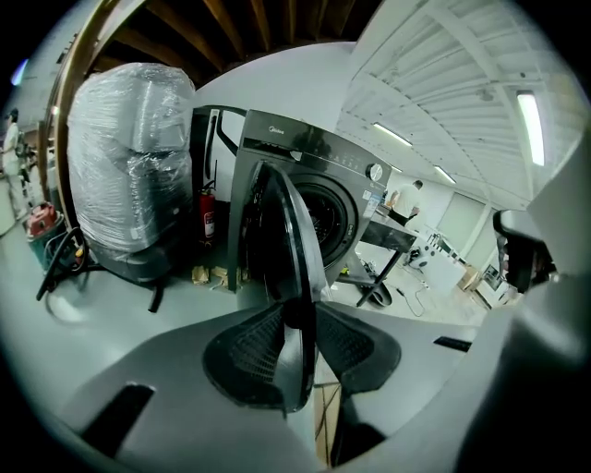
**Question:** Point to a washing machine, then give the depth in inches.
**Answer:** (309,175), 17in

**Question:** Guess how far point (350,267) is from the lens. A rough figure will do.
**Answer:** 46in

**Question:** the depth at point (356,126)? A rough figure will do.
**Answer:** 139in

